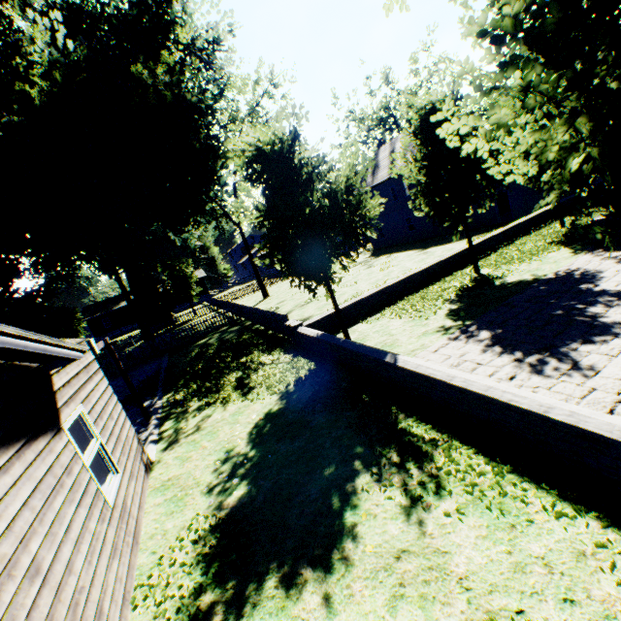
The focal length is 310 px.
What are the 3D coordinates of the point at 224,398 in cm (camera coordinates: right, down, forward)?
(-285, 292, 1031)

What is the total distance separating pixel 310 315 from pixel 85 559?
13888 mm

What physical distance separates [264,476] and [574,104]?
6984 millimetres

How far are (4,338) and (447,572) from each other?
18.0 feet

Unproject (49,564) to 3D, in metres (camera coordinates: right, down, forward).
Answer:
(-2.79, 2.72, 3.32)

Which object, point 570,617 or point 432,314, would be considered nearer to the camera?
point 570,617

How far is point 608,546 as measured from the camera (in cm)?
314

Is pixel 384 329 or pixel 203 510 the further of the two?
pixel 384 329

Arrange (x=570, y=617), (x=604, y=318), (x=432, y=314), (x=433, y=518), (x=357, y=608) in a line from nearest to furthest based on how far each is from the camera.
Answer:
(x=570, y=617) → (x=357, y=608) → (x=433, y=518) → (x=604, y=318) → (x=432, y=314)

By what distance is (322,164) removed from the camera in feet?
33.7

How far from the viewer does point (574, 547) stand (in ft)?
10.6

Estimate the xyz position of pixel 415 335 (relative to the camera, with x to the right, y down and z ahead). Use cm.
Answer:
(330, 78, 974)

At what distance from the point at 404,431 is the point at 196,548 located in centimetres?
397

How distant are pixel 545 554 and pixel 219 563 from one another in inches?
162

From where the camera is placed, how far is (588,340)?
642 cm

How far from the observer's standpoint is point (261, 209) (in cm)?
1017

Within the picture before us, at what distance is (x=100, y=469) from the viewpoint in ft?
24.6

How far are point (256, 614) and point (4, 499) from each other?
10.0 feet

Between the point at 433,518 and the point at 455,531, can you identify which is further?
the point at 433,518

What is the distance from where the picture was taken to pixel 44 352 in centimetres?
405

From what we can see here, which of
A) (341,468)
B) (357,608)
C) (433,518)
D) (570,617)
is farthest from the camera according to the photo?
(341,468)

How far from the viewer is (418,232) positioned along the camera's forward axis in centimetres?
3186

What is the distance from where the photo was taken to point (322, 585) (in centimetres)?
375
